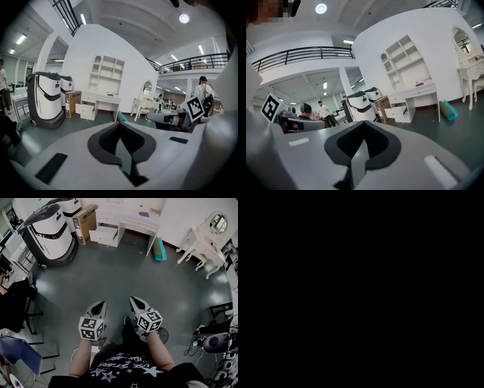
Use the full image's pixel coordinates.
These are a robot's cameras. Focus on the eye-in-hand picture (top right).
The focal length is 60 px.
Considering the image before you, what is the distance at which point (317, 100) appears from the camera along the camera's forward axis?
5147mm

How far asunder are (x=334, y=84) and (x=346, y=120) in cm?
324.8

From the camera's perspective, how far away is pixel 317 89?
402.4 cm

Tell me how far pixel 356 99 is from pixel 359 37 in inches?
109.33

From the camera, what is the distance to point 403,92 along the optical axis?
110.6 centimetres

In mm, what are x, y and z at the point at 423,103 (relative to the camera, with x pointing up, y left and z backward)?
(-264, -1528, -1294)

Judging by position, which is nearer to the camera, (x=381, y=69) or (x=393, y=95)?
(x=393, y=95)

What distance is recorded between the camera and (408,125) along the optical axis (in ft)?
3.630

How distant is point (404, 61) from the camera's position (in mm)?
1355

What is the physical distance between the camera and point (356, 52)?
8.631 ft

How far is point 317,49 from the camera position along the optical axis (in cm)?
195.7

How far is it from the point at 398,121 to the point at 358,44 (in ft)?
10.937

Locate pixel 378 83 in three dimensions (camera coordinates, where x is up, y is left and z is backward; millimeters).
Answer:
(429, -499, -2216)

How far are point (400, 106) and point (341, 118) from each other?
1824 millimetres

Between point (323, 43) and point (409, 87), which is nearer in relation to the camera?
point (409, 87)

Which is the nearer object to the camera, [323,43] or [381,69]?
[381,69]

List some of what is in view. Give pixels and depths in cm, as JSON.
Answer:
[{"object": "drawer", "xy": [397, 113], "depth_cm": 106.9}]

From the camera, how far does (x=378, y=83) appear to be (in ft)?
7.391
